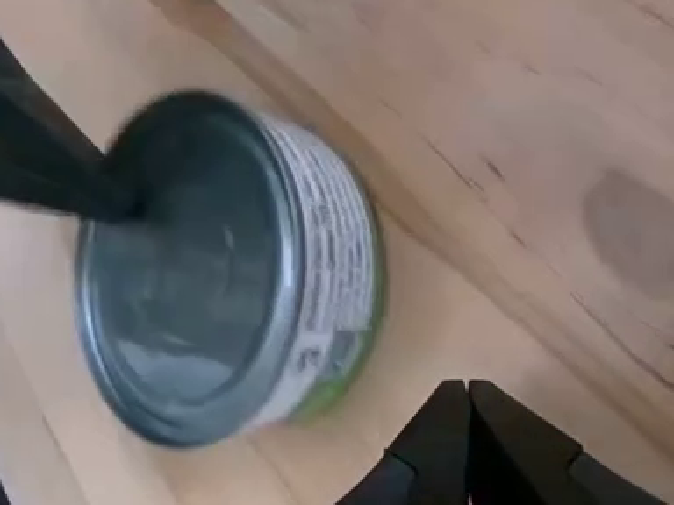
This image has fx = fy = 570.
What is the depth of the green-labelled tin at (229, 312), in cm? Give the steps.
Actual size ≈ 7.4 cm
Endpoints: (229, 102), (229, 433)
Size in pixels = 433 − 102 = 331 px
Depth = focal length × actual size ÷ size in pixels = 570 × 7.4 ÷ 331 = 12.7 cm
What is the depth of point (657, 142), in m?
0.111
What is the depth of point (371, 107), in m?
0.147
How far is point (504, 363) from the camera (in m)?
0.127
